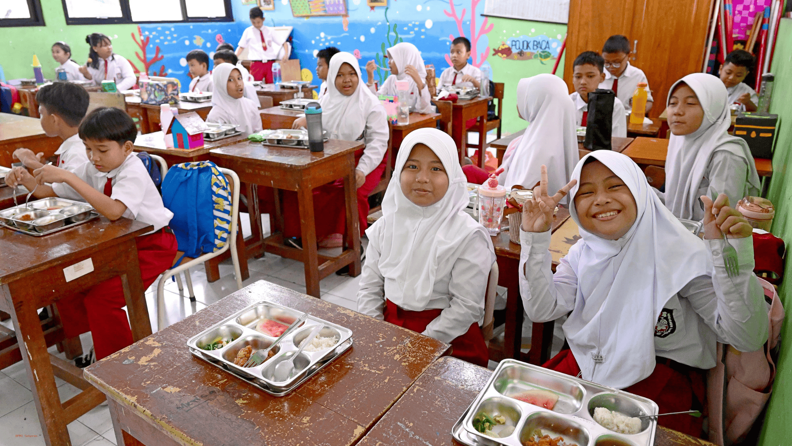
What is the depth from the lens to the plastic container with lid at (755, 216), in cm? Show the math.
Edge pixels: (735, 206), (773, 217)
Physical size across the line of sight: about 14.3 cm
Size in pixels = sqrt((773 - 735)^2 + (217 - 206)^2) = 40 px
Focal length: about 500 px
Distance = focal length * physical size / size in pixels = 500 * 14.3 / 40 = 178.8 cm
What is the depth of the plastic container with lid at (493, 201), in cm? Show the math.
Edge pixels: (491, 173), (494, 235)
Physical size across the line of sight: about 23.7 cm
Size in pixels = sqrt((494 - 491)^2 + (235 - 173)^2) = 62 px
Distance = focal length * physical size / size in pixels = 500 * 23.7 / 62 = 191.1 cm
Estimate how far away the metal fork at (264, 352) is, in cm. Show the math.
Edge pixels: (303, 314), (250, 367)
Physical size across the line of sight: about 17.2 cm
Size in pixels = sqrt((303 - 250)^2 + (367 - 314)^2) = 75 px
Distance = focal length * physical size / size in pixels = 500 * 17.2 / 75 = 114.7 cm
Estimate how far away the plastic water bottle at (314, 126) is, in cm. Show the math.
Edge pixels: (313, 101), (315, 151)
Physical size across the line of sight: about 29.0 cm
Size in pixels = sqrt((315 - 313)^2 + (151 - 101)^2) = 50 px
Distance = focal length * physical size / size in pixels = 500 * 29.0 / 50 = 290.0 cm
